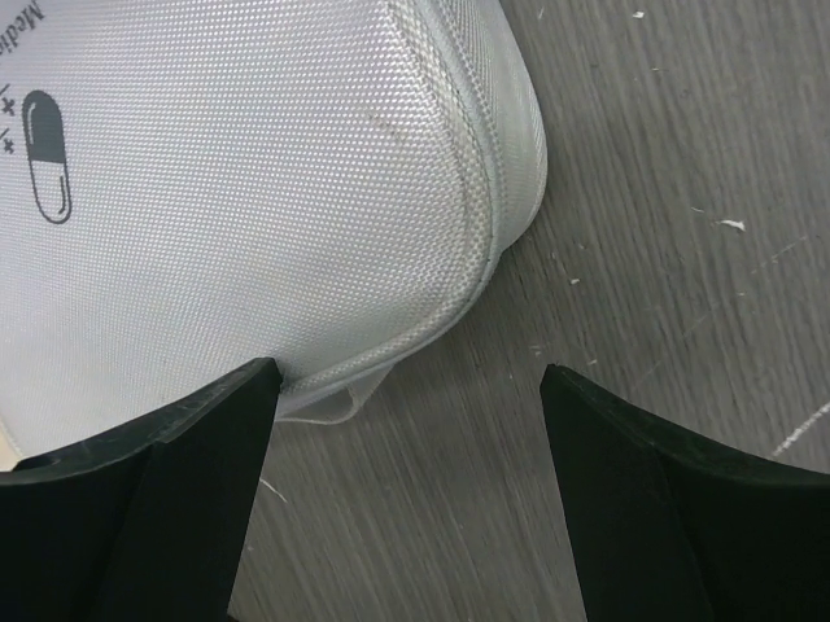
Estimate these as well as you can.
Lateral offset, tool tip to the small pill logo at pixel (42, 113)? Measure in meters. About 0.118 meters to the left, I think.
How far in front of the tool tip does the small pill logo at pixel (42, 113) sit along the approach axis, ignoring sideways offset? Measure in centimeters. 7.0 centimeters.
